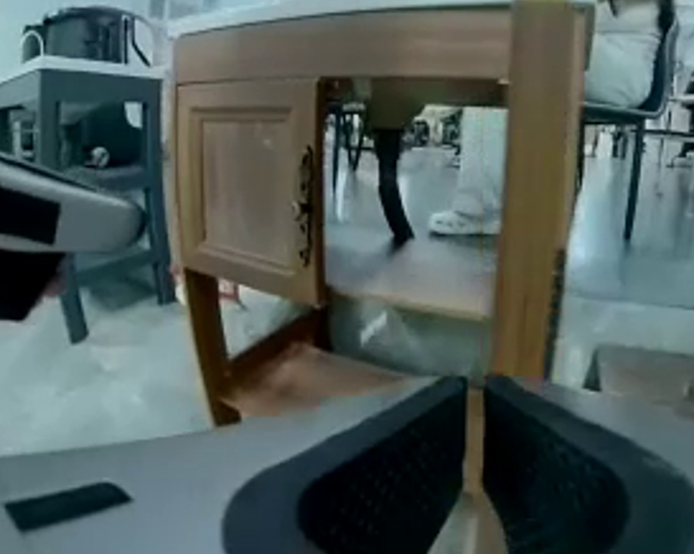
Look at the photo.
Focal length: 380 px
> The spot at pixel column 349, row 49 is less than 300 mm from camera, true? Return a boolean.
False
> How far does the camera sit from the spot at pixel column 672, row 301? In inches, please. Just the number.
24.9
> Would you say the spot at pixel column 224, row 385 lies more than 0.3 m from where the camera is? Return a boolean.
True
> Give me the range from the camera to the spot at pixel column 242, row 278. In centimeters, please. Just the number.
58.3
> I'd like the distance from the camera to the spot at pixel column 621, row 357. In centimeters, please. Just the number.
63.6
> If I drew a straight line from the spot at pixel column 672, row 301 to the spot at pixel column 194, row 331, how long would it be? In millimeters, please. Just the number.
940
